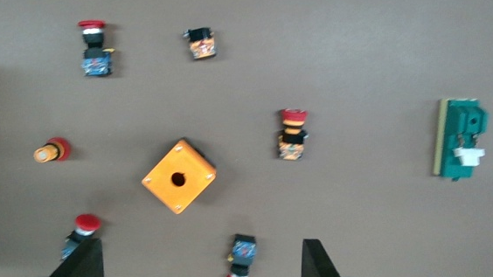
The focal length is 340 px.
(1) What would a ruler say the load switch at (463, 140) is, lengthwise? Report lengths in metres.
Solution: close to 0.125 m
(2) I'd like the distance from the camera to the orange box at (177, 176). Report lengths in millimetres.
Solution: Looks like 486 mm.
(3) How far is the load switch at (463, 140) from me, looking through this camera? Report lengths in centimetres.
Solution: The load switch at (463, 140) sits about 49.5 cm away.
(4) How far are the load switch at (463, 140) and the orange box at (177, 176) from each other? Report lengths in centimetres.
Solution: I'd say 42.2 cm.
